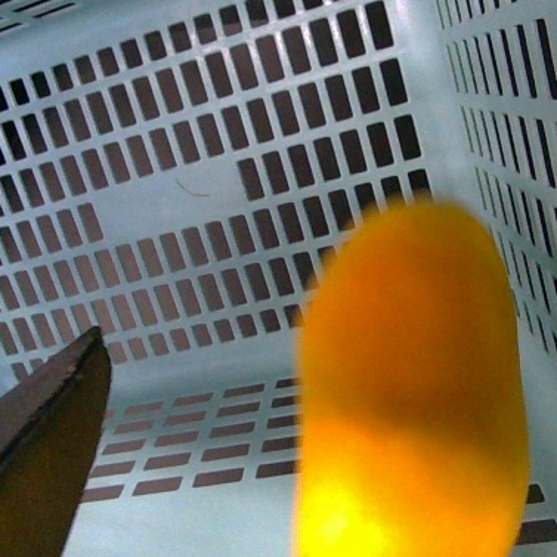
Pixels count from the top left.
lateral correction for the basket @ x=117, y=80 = left
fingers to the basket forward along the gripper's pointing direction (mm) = 217
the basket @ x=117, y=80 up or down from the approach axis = down
